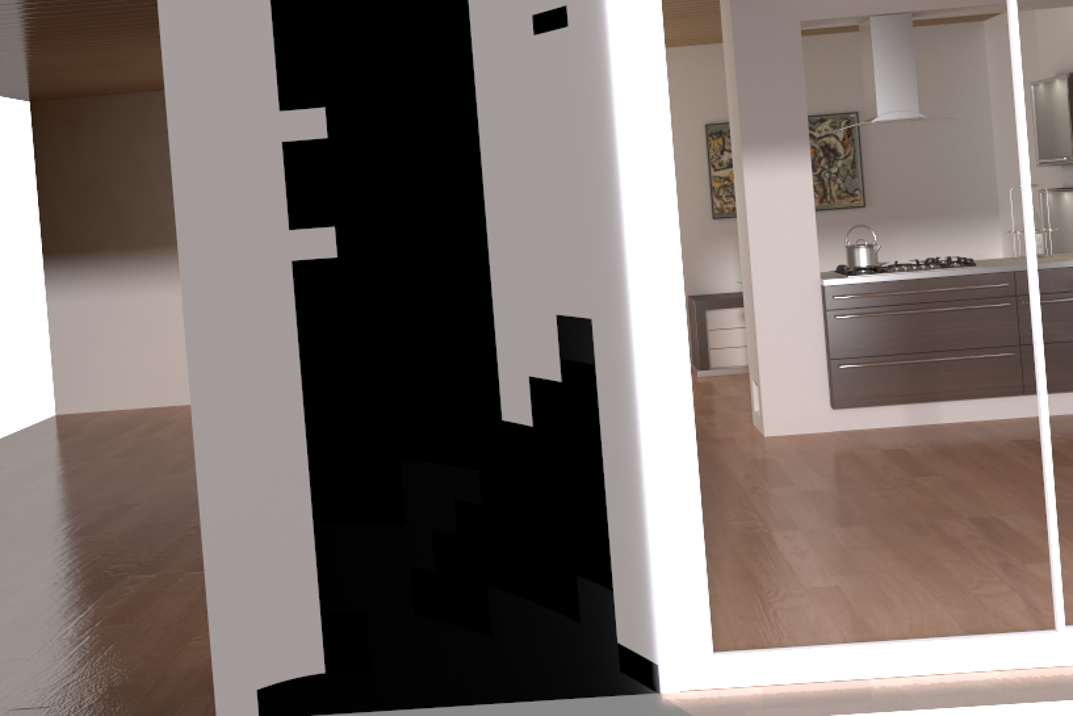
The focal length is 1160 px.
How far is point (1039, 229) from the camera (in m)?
7.08
